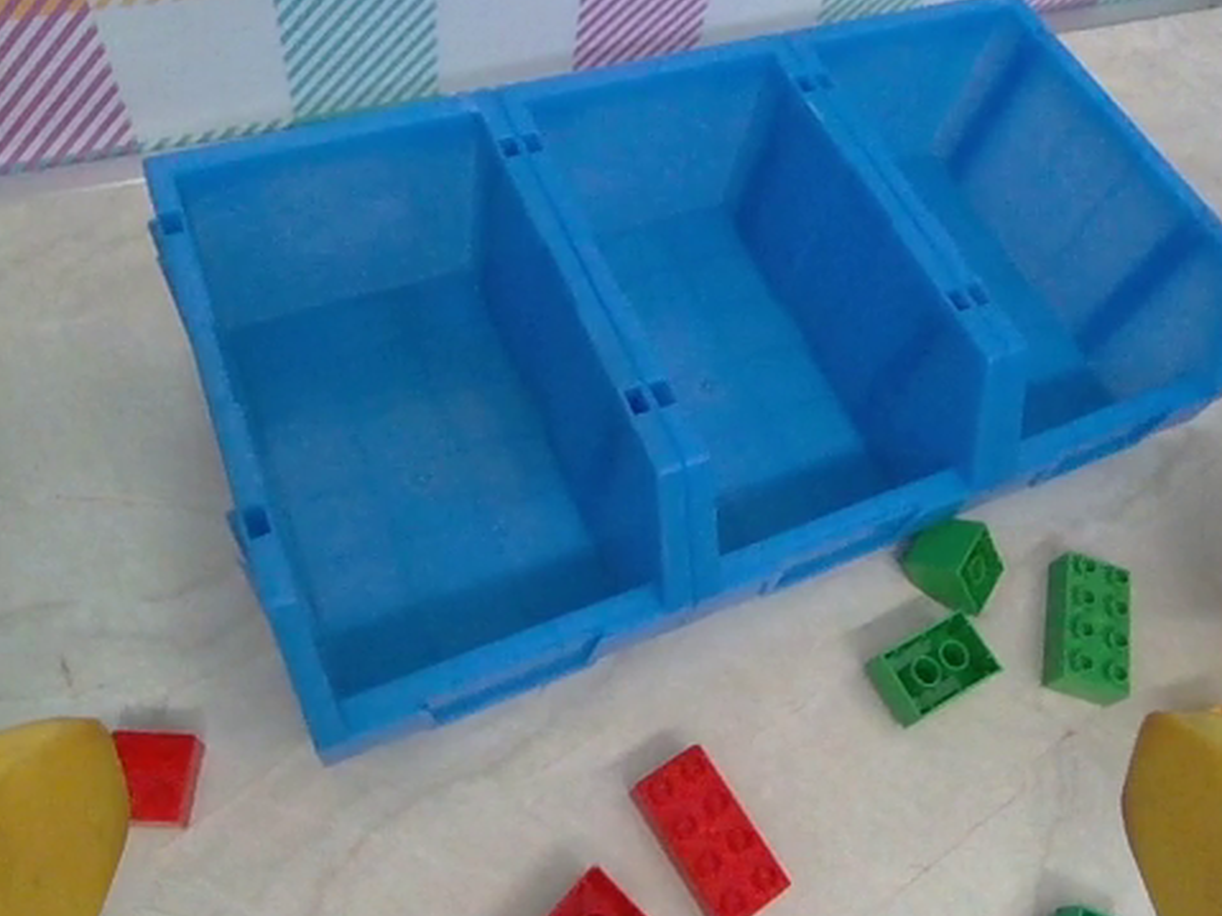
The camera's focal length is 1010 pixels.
Counting the red lego @ (687, 802) and the green brick @ (942, 662), how many lie further left in the image than the green brick @ (942, 662): none or one?
A) none B) one
Answer: B)
If the red lego @ (687, 802) tows the green lego @ (952, 560) behind it, which way is the pair heading in the image, right or left?
A) right B) left
Answer: B)
Counting pixel columns from the left edge, does the green brick @ (942, 662) come after the middle column?
A) yes B) no
Answer: A)
